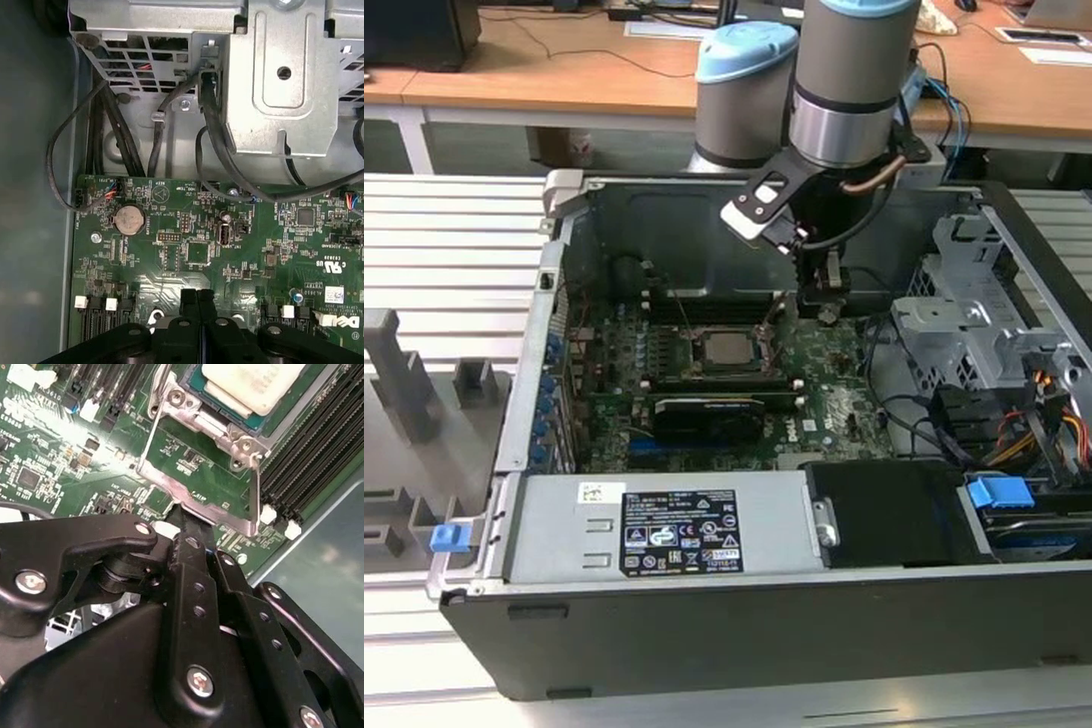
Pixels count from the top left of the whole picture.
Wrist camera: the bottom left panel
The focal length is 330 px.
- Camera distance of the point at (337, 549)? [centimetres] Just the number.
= 19.1
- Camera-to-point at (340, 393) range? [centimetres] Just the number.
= 17.4
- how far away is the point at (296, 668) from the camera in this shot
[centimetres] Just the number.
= 8.2
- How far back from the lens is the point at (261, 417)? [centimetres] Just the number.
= 17.4
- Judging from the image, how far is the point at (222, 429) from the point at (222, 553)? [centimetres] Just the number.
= 7.9
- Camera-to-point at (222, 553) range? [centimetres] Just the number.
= 13.5
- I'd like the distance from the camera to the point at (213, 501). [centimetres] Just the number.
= 20.8
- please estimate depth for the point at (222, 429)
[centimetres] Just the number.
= 17.8
